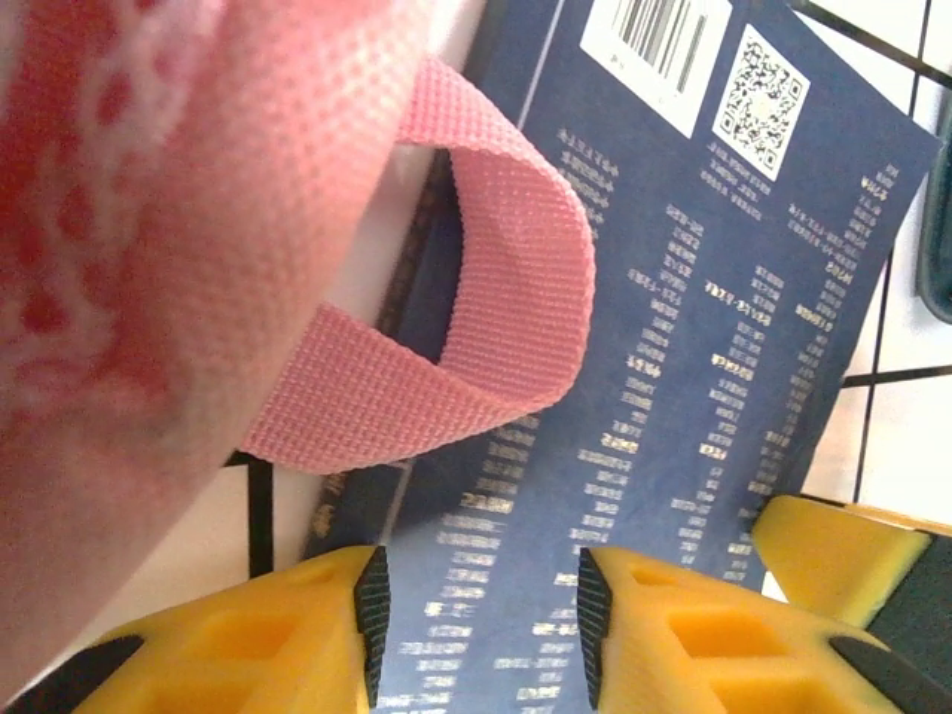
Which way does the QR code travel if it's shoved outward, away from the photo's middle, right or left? right
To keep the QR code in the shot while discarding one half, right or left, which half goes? left
